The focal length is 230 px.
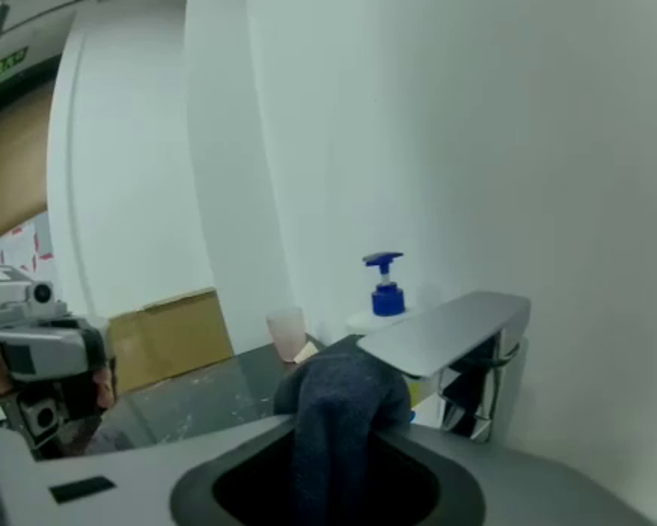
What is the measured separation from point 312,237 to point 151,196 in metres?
0.74

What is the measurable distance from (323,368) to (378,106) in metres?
0.28

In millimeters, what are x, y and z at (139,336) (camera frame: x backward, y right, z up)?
(-685, -728, -254)

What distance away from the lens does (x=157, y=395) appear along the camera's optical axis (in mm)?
366

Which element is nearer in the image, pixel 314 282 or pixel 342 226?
pixel 342 226

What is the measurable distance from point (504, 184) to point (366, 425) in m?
0.19

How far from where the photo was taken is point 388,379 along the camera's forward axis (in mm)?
90

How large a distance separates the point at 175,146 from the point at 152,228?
1.111ft

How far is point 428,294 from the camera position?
0.23 metres

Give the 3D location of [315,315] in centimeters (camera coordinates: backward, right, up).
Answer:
(-53.2, -3.1, -12.6)

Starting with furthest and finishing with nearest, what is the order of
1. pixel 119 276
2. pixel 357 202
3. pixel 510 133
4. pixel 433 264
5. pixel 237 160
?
1. pixel 119 276
2. pixel 237 160
3. pixel 357 202
4. pixel 433 264
5. pixel 510 133

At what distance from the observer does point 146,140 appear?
0.74 m

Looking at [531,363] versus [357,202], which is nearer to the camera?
[531,363]

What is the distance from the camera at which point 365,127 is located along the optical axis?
10.78 inches

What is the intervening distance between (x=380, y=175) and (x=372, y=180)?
0.01m

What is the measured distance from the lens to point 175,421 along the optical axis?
273 millimetres

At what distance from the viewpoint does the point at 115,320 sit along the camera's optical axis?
64.7cm

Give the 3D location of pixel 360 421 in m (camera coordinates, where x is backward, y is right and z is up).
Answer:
(-0.074, 0.013, -0.061)

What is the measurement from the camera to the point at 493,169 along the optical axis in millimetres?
153

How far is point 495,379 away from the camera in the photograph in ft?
0.30

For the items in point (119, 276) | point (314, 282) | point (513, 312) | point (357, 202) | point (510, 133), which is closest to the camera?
point (513, 312)

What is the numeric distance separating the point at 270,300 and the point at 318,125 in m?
0.44

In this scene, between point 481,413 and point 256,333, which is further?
point 256,333
